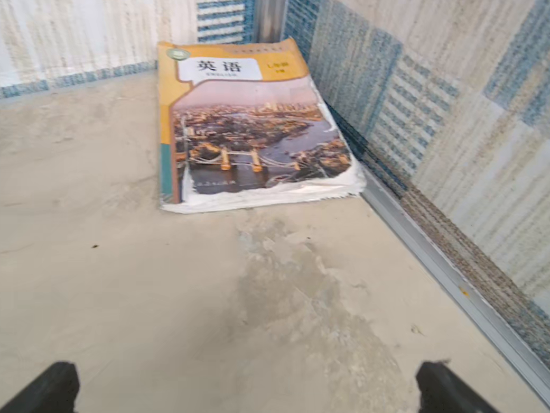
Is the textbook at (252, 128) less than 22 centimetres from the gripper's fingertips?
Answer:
No
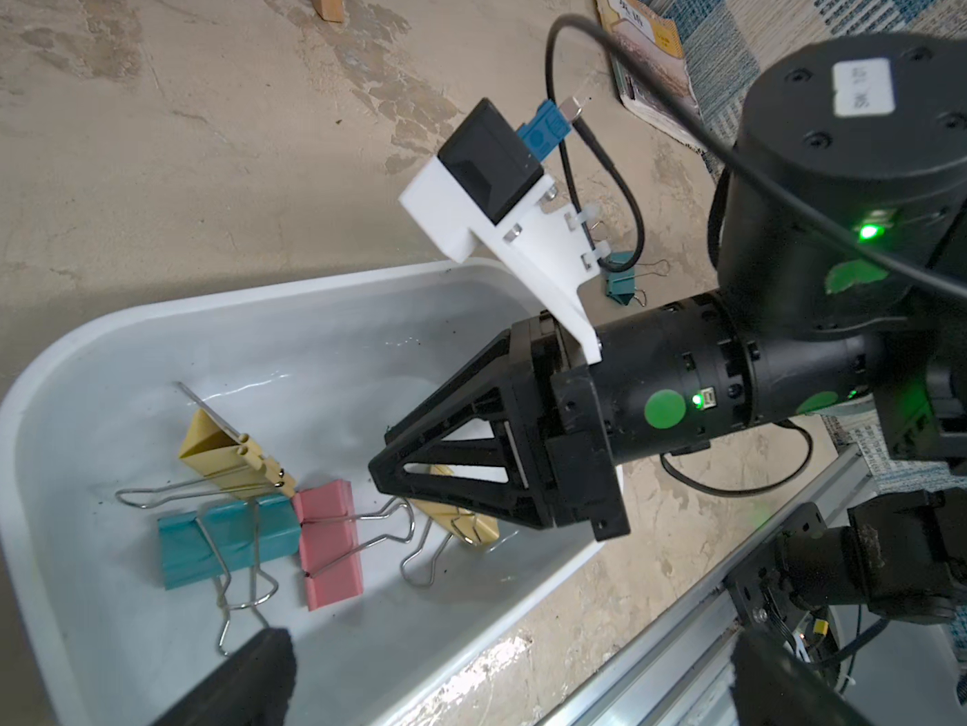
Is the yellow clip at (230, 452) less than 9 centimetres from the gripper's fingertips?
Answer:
No
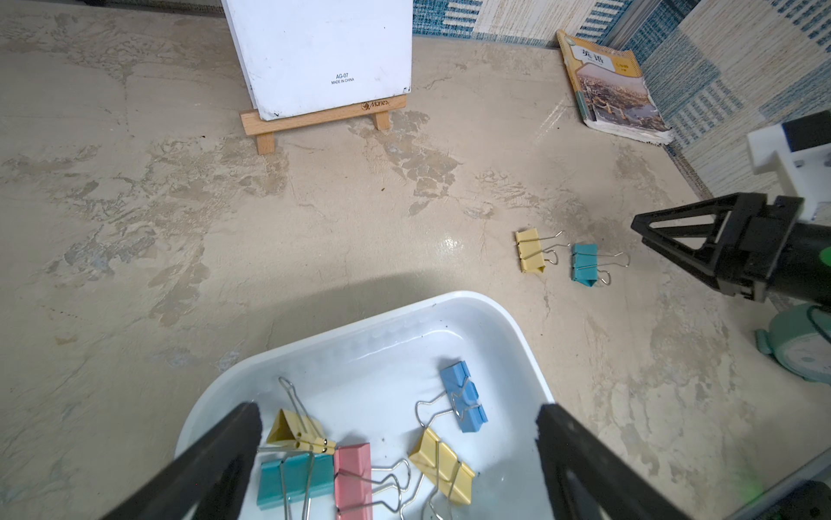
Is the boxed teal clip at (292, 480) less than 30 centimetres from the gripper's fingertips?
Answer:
Yes
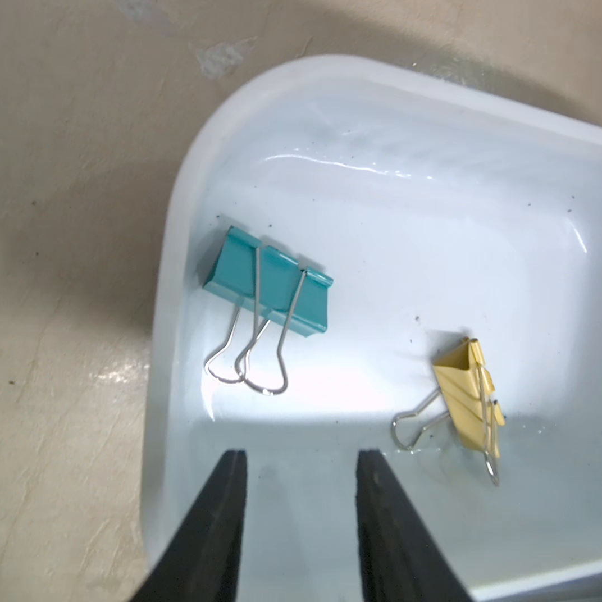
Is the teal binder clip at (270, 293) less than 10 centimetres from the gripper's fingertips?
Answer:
Yes
